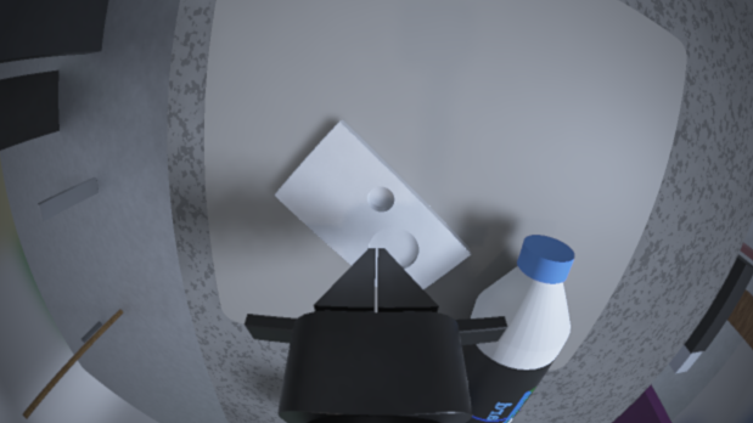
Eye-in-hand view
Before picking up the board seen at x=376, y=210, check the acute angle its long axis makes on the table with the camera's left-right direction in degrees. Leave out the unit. 45
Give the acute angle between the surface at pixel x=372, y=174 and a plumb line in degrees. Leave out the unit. 90
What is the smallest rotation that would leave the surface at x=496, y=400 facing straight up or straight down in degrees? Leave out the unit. 14
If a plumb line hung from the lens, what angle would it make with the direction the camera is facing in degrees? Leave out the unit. 23
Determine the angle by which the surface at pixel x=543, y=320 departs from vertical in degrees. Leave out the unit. 59
